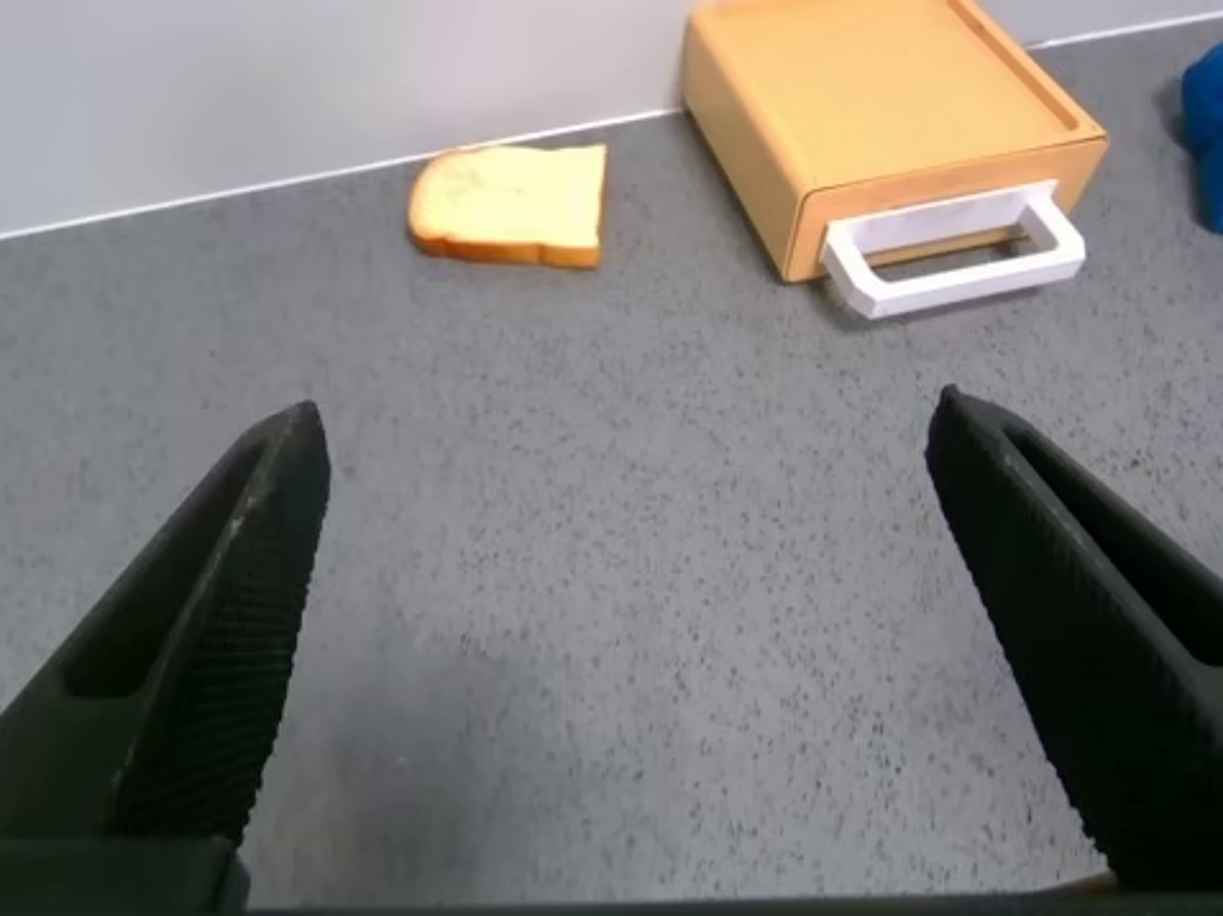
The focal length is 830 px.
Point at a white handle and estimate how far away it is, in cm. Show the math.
Position in the image: (963, 216)
Edge pixels: (833, 274), (1072, 226)
Size in pixels = sqrt((1072 - 833)**2 + (274 - 226)**2) = 244 px
True size ~ 14.9 cm
Distance = focal length * true size / size in pixels = 830 * 14.9 / 244 = 50.7 cm
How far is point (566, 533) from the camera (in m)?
0.442
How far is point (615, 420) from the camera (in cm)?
48.2
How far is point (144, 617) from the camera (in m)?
0.080
